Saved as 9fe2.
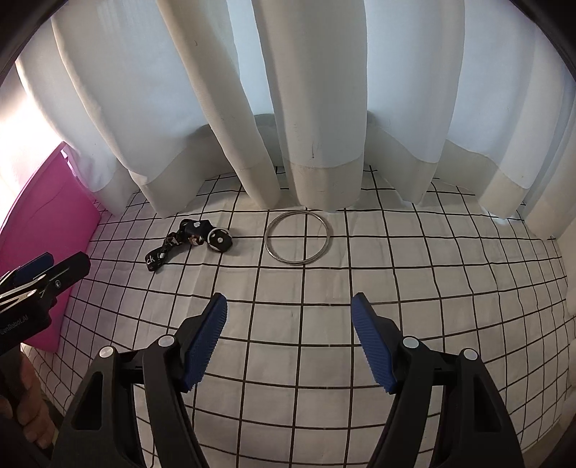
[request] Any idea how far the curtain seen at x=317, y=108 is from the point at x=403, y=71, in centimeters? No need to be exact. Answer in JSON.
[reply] {"estimate_cm": 11}
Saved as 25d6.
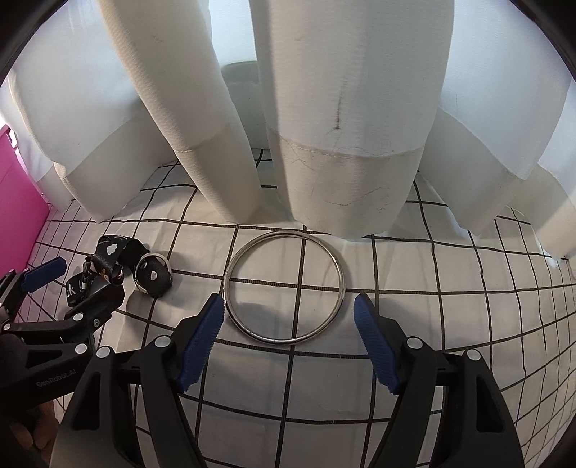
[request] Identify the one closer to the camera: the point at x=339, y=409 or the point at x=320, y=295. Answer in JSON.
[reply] {"estimate": "point at x=339, y=409"}
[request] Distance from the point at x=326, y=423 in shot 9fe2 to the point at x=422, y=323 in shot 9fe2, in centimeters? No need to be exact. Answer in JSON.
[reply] {"estimate_cm": 13}
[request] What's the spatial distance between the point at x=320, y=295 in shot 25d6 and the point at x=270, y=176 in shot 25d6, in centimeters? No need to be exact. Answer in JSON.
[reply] {"estimate_cm": 10}
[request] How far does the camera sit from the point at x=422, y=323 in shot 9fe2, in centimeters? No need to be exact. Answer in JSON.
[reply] {"estimate_cm": 17}
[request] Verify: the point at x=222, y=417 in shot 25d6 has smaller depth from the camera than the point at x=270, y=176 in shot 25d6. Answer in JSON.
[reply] {"estimate": true}
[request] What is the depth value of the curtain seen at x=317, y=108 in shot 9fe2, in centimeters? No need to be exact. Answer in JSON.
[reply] {"estimate_cm": 15}
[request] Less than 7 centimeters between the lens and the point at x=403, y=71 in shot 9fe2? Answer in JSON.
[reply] {"estimate": false}
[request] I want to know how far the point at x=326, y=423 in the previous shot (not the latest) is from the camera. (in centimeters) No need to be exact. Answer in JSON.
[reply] {"estimate_cm": 14}
